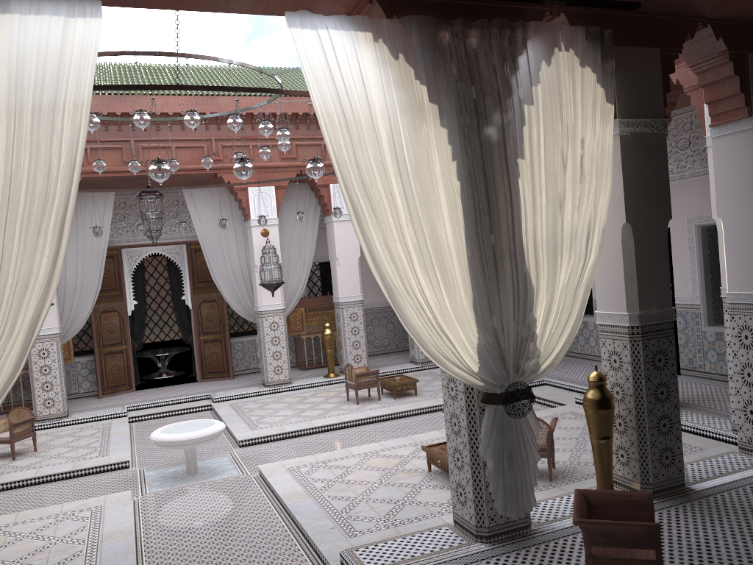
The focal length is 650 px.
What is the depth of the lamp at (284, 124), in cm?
398.4
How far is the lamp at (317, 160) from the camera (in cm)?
267.6
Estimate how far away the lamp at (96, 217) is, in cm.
485.7
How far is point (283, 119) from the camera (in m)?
3.65
